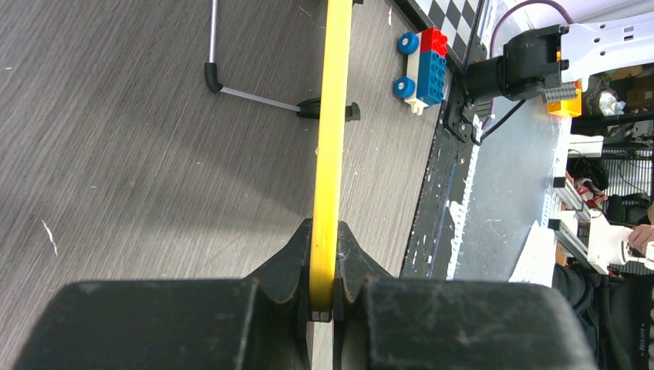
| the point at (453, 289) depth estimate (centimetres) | 3 |
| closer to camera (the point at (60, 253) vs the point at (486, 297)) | point at (486, 297) |
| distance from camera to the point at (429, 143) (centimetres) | 51 |
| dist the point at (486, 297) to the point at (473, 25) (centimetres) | 65 |
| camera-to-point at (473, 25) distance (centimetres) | 57 |
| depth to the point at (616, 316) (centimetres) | 105 |
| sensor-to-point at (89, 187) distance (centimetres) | 24 |
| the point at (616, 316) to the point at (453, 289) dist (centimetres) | 142 |
